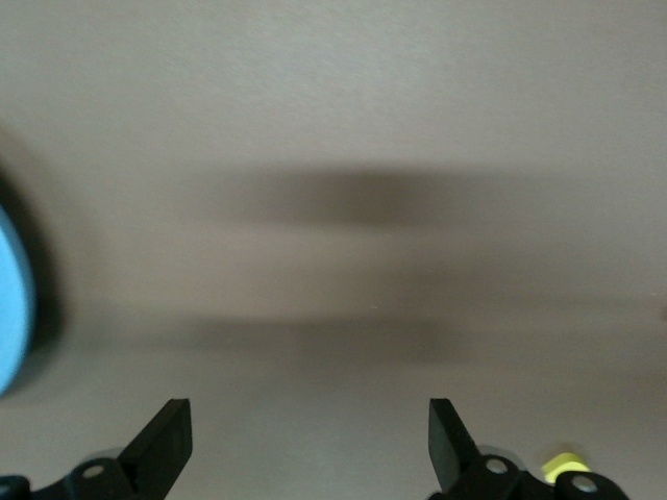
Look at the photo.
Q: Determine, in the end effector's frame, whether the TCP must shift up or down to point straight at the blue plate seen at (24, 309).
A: up
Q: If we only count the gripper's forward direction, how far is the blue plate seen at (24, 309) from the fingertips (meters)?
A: 0.052
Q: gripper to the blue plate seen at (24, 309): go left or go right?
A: left
